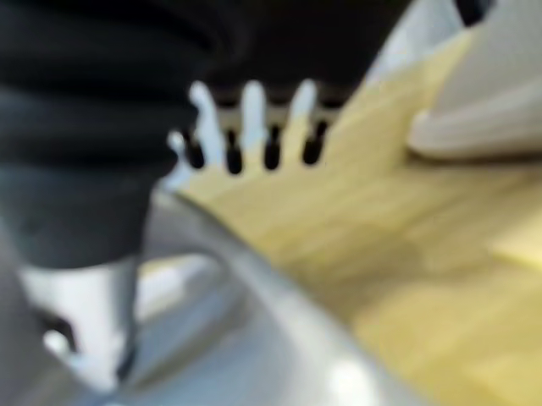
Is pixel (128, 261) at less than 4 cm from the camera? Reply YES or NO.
NO
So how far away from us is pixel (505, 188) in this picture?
roughly 14.8 cm
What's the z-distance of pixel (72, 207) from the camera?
roughly 5.7 cm
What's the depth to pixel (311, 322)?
roughly 8.1 cm
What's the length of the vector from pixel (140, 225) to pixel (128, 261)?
roughly 1.3 cm
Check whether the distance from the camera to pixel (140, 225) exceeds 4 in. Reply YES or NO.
NO
